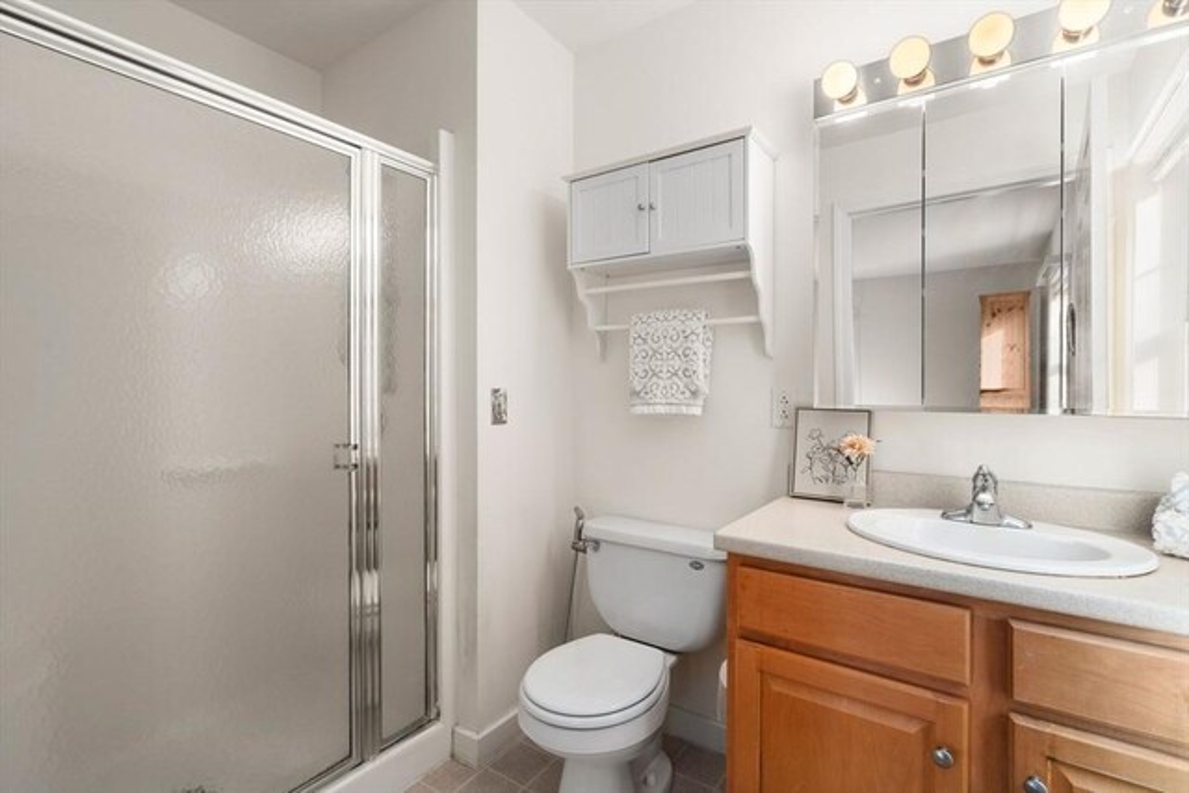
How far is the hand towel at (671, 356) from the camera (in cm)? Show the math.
Edges: (670, 309), (670, 415)
Physical size ≈ 34.2 cm
Size in pixels = 415 - 309 = 106 px
Focal length ≈ 560 px
Depth = focal length * physical size / size in pixels = 560 * 34.2 / 106 = 180.7 cm
